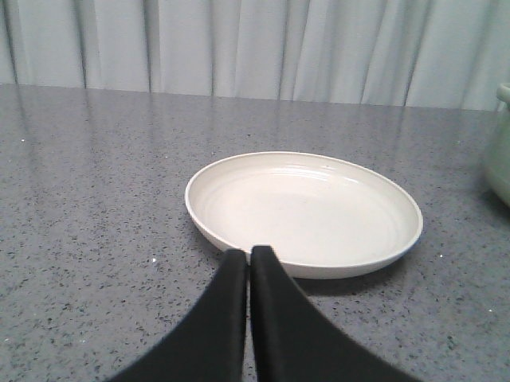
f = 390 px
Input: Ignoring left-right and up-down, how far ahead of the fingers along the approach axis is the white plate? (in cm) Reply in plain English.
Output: Along where the gripper points, the separation between its tips and the white plate is 20.1 cm.
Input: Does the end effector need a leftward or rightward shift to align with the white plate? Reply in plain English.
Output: To reach the white plate, the hand has to go right.
